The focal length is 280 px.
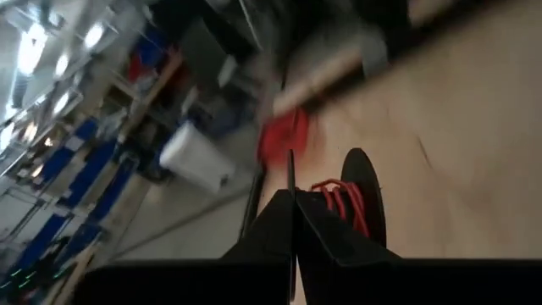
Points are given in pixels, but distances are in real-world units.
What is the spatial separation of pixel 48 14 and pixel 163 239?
11.779 ft

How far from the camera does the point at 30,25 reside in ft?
12.446

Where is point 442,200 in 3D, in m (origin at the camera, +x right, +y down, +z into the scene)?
(0.194, 0.052, 0.310)

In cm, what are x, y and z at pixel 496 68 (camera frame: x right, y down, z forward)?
(29.2, -11.3, 35.4)

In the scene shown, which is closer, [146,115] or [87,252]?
[87,252]

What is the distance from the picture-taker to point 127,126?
11.018 feet

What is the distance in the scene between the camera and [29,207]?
380.8 centimetres

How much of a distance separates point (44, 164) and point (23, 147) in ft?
1.498

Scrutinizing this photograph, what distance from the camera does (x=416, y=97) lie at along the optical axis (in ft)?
1.413

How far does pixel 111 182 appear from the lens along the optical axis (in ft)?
13.797

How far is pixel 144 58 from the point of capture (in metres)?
4.360

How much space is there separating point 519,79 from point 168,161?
2.434m

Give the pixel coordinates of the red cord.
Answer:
(356, 202)

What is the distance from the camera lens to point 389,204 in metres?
0.358

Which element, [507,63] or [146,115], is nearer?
[507,63]

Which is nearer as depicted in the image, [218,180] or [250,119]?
[250,119]

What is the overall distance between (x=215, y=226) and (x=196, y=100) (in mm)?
1090

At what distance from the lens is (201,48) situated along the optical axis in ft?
6.666
